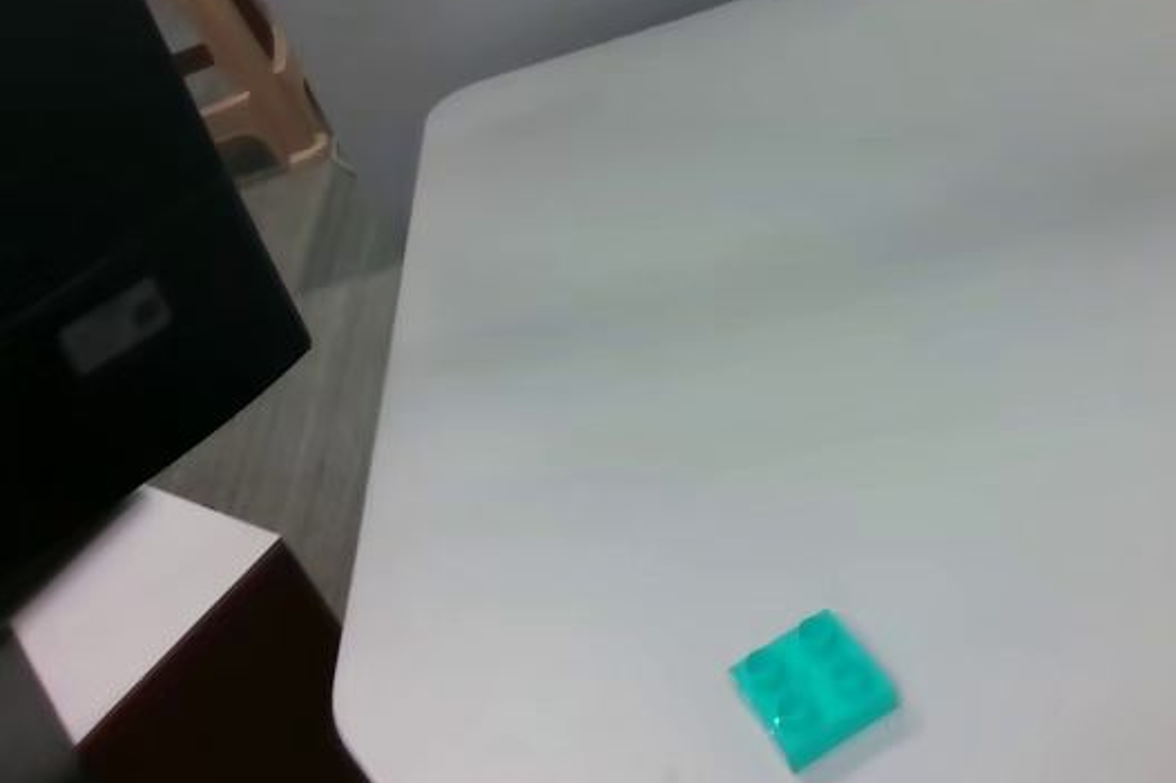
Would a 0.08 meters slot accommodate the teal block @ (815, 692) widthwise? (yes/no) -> yes
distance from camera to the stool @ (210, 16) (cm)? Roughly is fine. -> 231 centimeters
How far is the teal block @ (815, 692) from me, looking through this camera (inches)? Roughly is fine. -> 13 inches
